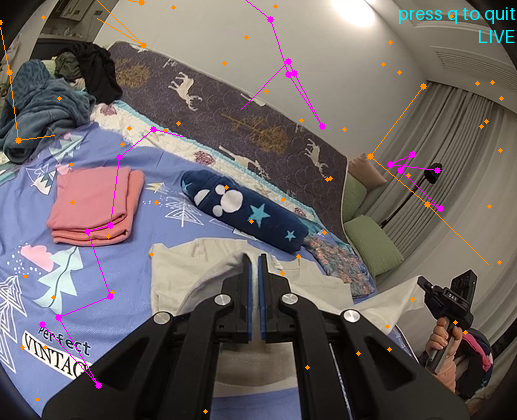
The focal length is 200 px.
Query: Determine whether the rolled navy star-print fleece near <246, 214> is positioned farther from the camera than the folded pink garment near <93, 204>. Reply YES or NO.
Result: YES
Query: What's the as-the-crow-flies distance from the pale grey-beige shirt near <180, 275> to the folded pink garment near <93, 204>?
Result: 257 mm
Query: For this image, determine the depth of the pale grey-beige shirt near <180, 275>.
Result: 276 mm
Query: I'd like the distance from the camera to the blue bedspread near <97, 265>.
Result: 248 mm
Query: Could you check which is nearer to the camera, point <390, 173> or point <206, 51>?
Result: point <206, 51>
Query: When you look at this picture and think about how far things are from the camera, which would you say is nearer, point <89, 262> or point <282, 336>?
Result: point <282, 336>
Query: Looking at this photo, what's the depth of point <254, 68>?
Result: 1098 mm
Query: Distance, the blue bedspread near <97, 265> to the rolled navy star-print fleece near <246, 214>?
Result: 368 mm
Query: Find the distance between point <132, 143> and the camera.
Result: 621 mm
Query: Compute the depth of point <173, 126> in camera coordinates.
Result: 867 mm
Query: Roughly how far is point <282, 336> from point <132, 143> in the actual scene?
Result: 790 mm
